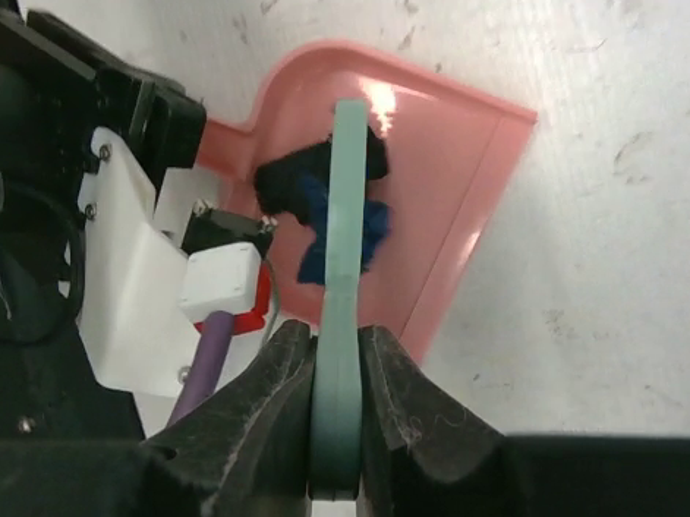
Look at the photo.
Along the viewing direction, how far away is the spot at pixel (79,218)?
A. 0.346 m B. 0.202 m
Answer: B
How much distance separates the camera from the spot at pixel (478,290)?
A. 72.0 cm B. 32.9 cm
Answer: B
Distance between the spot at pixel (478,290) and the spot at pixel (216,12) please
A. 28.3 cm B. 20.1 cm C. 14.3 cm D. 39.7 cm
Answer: B
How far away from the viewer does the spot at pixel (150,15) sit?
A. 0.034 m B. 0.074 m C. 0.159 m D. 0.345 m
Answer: D
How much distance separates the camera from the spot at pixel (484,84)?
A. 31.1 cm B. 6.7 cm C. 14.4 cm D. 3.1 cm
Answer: A
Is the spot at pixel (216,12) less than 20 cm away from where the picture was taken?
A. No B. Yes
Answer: A
